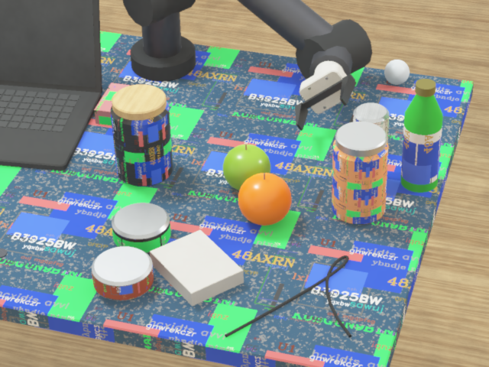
Query: distance between the can at (x=122, y=274) and the jar at (x=141, y=135) in centimeters?
Result: 25 centimeters.
Query: Of the can at (x=122, y=274) and pixel (x=383, y=61), which has the smaller depth?
Result: The can at (x=122, y=274).
Query: What's the depth of the jar at (x=141, y=135) in this frame in centimeters?
Result: 198 centimeters.
Query: Tell me the distance between the camera and the box at (x=196, y=267). (in centimeters)
Result: 185 centimeters.
Query: How far from the camera would you say pixel (x=335, y=185) is in centimeters?
Result: 194 centimeters.
Query: In three-dimensional space, how far apart are pixel (x=383, y=61) and the box at (x=196, y=267) in centimeters?
Result: 205 centimeters.
Query: how far is it pixel (x=333, y=241) to pixel (x=319, y=149)
(in centimeters)
Result: 24 centimeters.
